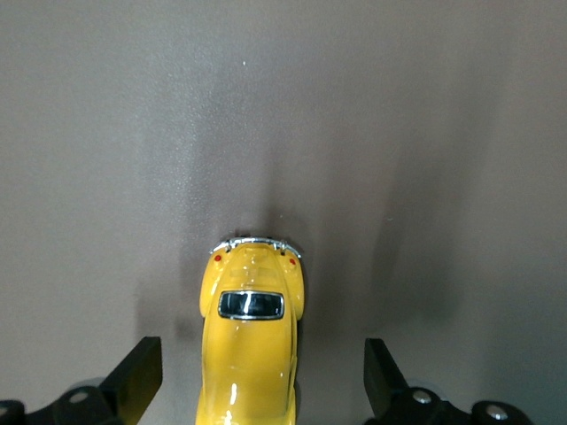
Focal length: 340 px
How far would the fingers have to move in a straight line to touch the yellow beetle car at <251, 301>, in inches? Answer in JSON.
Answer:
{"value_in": 1.6}
